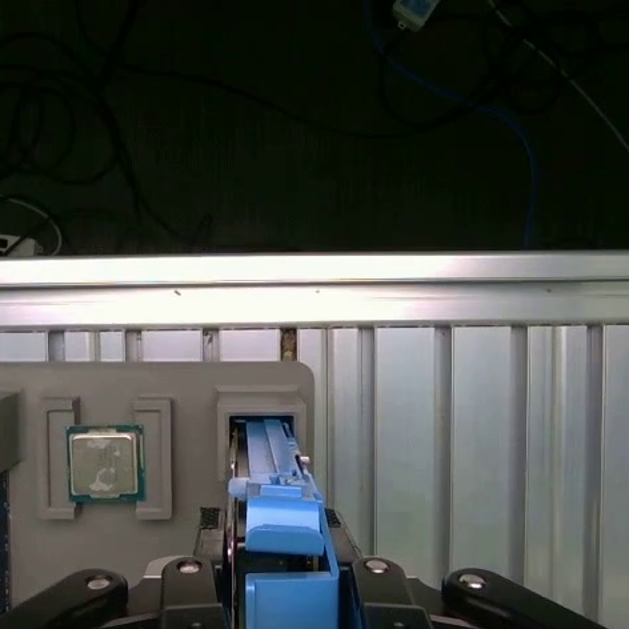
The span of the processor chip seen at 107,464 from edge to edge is 3.6 centimeters.
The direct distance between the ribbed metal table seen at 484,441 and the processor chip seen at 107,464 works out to 19.3 centimeters.
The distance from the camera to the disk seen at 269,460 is 17.4 centimeters.
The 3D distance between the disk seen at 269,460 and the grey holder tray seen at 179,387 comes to 9.9 centimeters.
